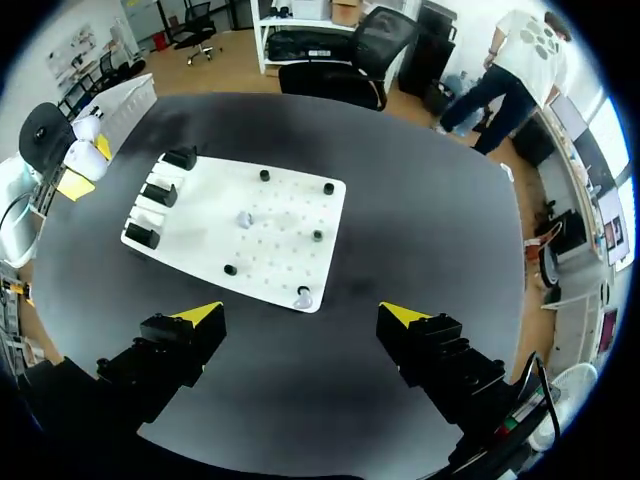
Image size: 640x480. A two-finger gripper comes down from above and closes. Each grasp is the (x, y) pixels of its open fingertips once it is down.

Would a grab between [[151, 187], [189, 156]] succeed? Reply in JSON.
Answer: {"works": false, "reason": "finger_hits_object"}

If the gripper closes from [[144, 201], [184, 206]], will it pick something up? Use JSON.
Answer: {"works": true}

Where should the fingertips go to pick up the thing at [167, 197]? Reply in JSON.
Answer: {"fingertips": [[144, 216], [183, 183]]}

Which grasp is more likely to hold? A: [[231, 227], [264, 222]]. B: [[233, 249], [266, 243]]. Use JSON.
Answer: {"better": "A", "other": "misses"}

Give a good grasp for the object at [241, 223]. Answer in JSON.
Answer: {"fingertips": [[233, 226], [262, 224]]}

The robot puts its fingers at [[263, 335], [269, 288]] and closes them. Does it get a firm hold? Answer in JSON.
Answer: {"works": false, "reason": "misses"}

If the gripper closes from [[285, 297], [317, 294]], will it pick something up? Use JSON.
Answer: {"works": true}

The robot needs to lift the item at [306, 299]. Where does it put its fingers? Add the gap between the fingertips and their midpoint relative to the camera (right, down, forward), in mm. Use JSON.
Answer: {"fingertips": [[283, 299], [321, 301]], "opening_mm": 38, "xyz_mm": [-6, 67, 204]}

